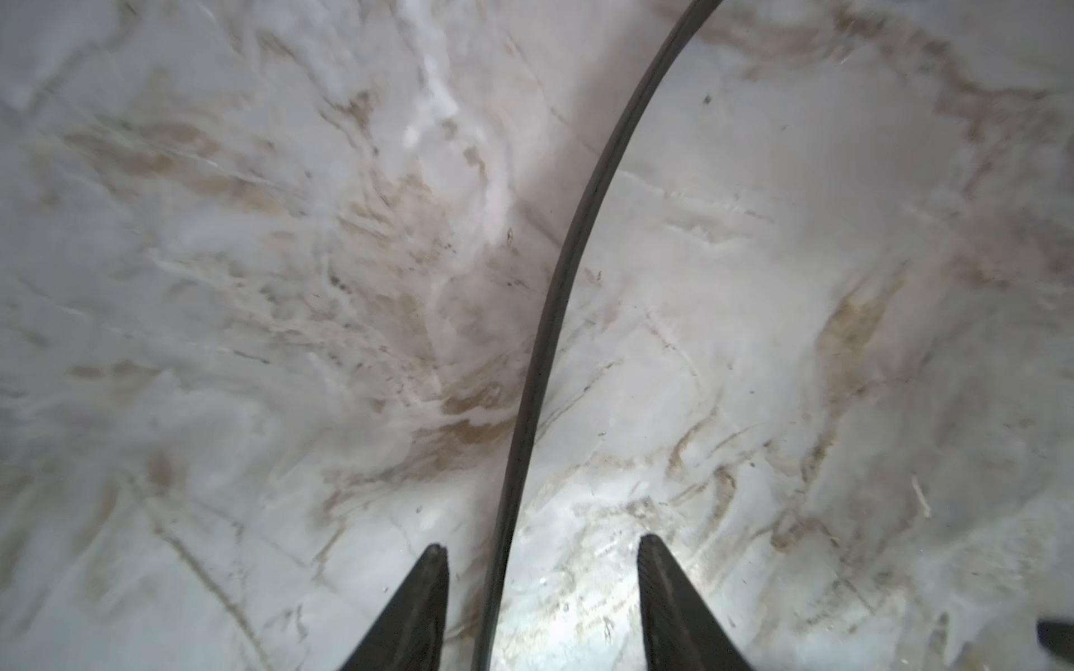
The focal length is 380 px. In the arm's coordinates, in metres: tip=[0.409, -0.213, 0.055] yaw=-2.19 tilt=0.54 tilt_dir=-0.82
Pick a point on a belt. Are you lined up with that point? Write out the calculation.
Belt: at (557, 290)
Spot straight below the gripper: (516, 506)
Error right in the picture ≈ 0.014 m
Error up in the picture ≈ 0.073 m
Picture right, in the arm's axes = (cos(yaw), sin(yaw)) = (cos(-2.19), sin(-2.19)) = (-0.580, -0.814)
Picture up, in the arm's axes = (-sin(yaw), cos(yaw)) = (0.814, -0.580)
Move = error right * picture right + error up * picture up = 0.014 * (-0.580, -0.814) + 0.073 * (0.814, -0.580) = (0.051, -0.054) m
Target = tip + move = (0.409, -0.213) + (0.051, -0.054) = (0.460, -0.267) m
Distance to move = sqrt(0.051^2 + (-0.054)^2) = 0.074 m
Lined up (within 0.02 m)? 0.074 >= 0.02, so no
